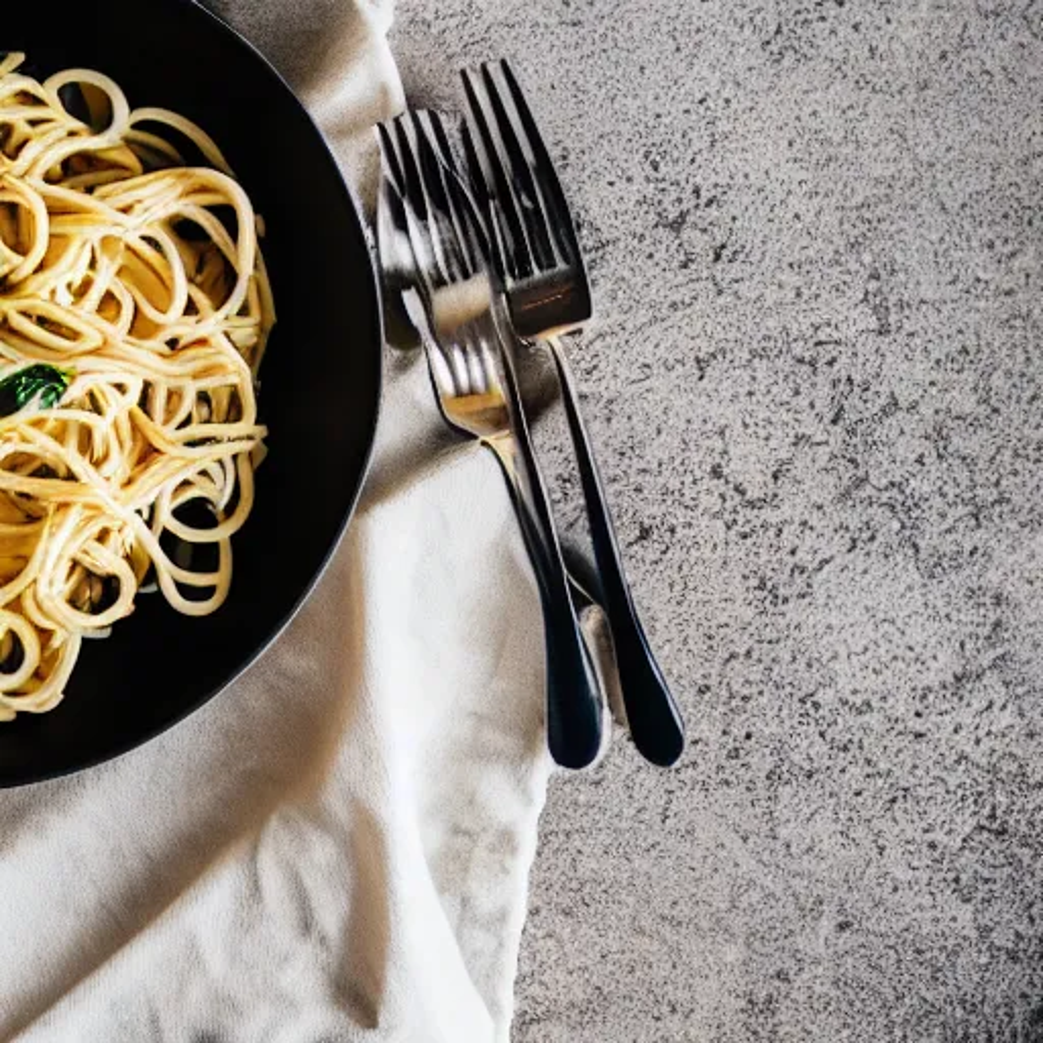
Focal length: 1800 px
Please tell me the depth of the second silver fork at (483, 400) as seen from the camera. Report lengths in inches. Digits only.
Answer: 19.7
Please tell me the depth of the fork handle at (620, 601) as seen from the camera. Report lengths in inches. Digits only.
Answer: 19.8
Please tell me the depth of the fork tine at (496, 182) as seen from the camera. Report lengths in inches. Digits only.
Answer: 19.4
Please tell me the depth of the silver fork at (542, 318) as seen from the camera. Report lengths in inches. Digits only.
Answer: 19.7
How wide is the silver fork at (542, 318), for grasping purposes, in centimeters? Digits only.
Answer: 2.1
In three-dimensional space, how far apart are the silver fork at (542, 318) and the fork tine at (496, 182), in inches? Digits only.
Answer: 1.6
